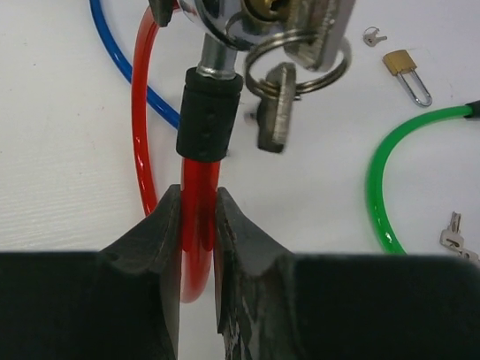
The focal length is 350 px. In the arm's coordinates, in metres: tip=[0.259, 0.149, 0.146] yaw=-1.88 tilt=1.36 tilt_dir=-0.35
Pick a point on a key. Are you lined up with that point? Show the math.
Key: at (451, 239)
Where the gripper would land, going straight down: (198, 195)
Offset right in the picture ≈ 0.251 m
Offset up in the picture ≈ 0.022 m, after correcting for the viewing angle (in raw pixels, the point is below the landing spot)
Picture right, in the arm's axes = (cos(yaw), sin(yaw)) = (cos(-1.88), sin(-1.88)) = (-0.304, -0.953)
Picture up, in the arm's axes = (-sin(yaw), cos(yaw)) = (0.953, -0.304)
Move = offset right × picture right + offset up × picture up = 0.251 × (-0.304, -0.953) + 0.022 × (0.953, -0.304) = (-0.055, -0.246) m
Target = tip + move = (0.259, 0.149) + (-0.055, -0.246) = (0.204, -0.097) m
Distance to move = √((-0.055)² + (-0.246)²) = 0.252 m
Lined up (within 0.02 m)? 0.252 ≥ 0.02, so no
